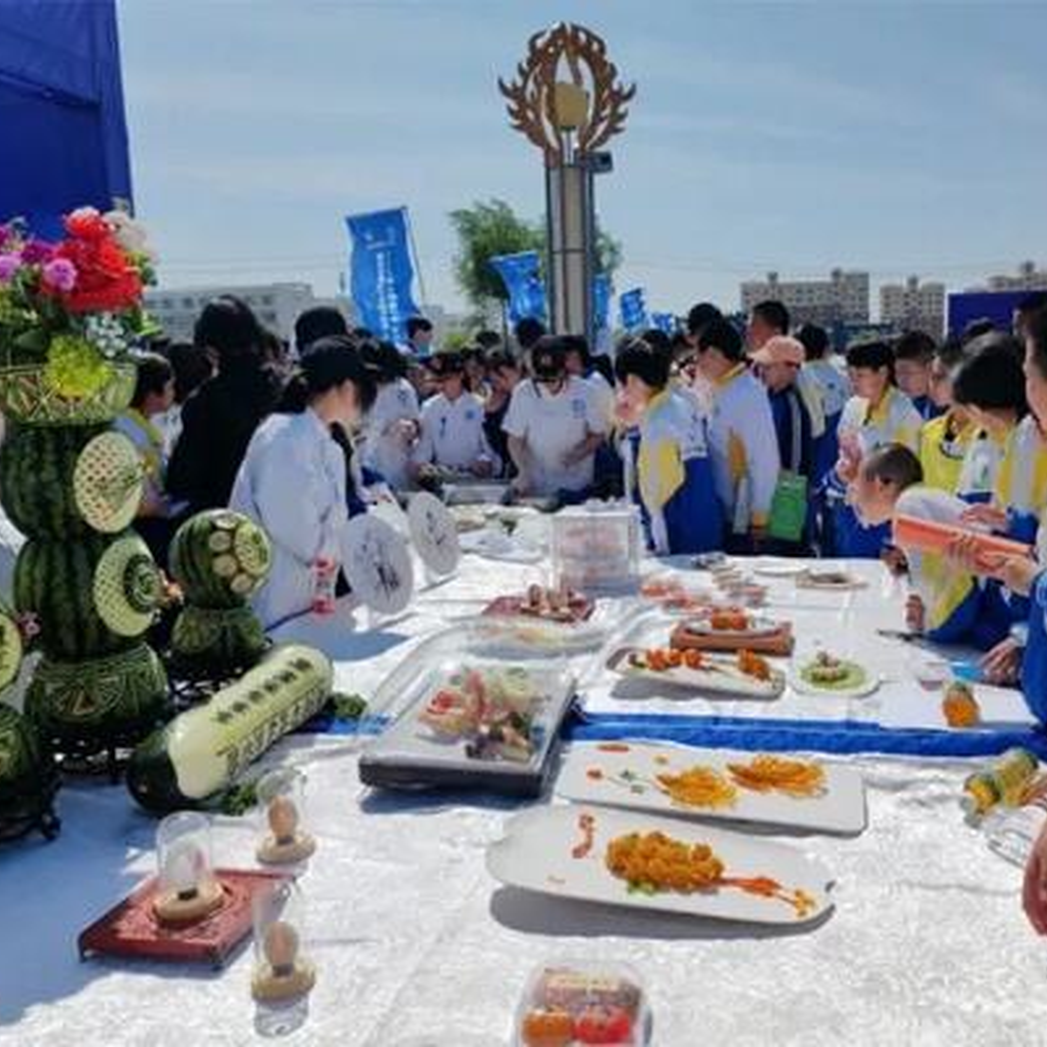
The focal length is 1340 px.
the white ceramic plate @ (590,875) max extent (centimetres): 49
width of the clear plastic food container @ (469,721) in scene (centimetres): 36
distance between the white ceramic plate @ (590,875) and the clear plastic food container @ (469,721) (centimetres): 50
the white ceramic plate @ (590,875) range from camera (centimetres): 189
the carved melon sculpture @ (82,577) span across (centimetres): 24
